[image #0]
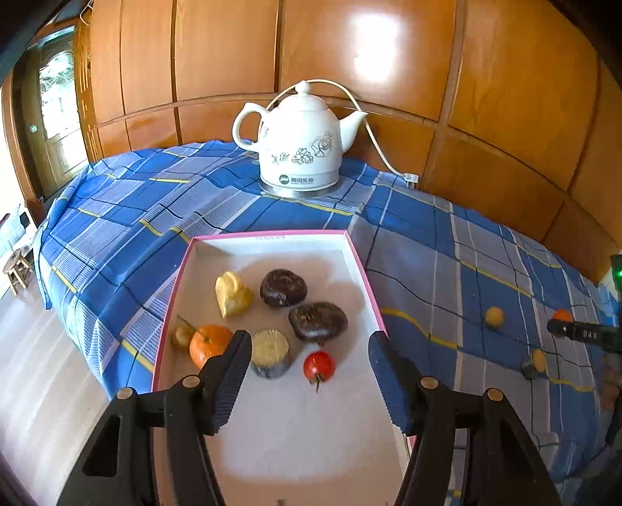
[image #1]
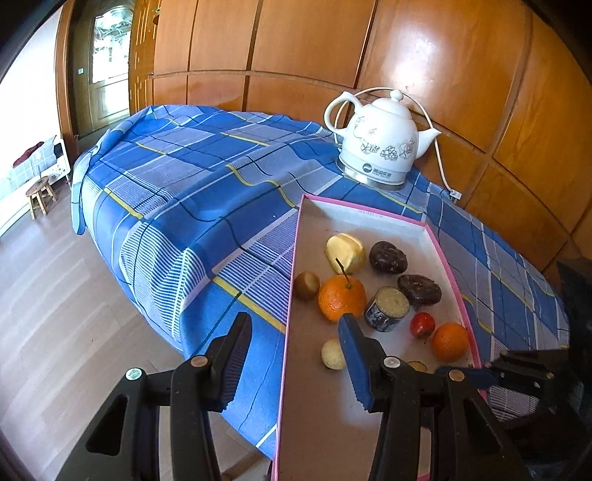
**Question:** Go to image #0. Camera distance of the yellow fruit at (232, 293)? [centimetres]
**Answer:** 20.5 centimetres

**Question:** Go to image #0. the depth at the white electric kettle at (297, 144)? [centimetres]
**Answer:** 32.9 centimetres

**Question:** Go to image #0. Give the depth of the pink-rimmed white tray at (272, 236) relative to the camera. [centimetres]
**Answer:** 27.4 centimetres

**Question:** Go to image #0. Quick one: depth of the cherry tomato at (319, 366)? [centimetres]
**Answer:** 17.1 centimetres

